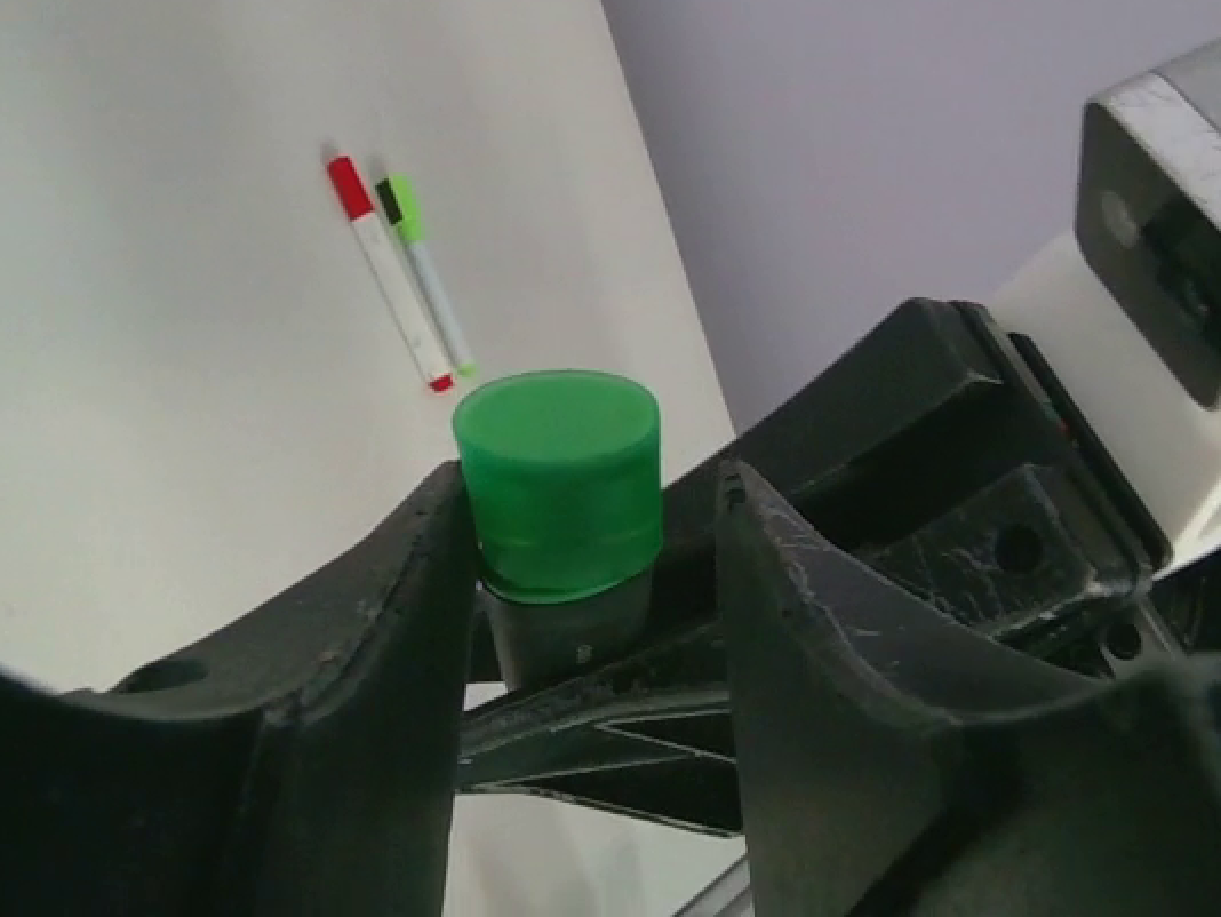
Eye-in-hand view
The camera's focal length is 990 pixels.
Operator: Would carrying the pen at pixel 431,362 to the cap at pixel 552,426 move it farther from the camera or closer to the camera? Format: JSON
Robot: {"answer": "closer"}
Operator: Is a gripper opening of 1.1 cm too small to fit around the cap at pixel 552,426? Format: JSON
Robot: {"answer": true}
